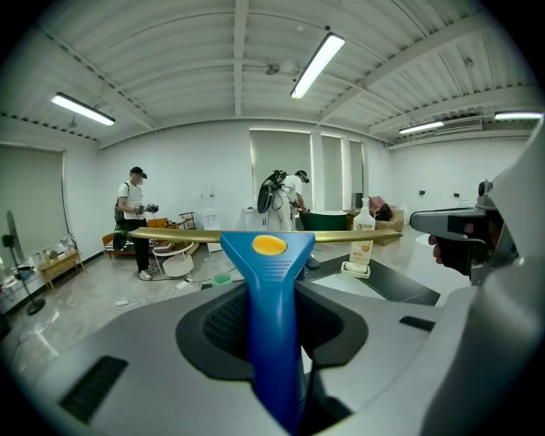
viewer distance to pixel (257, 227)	2.6 m
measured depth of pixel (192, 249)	2.4 m
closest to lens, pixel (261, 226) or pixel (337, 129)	pixel (261, 226)
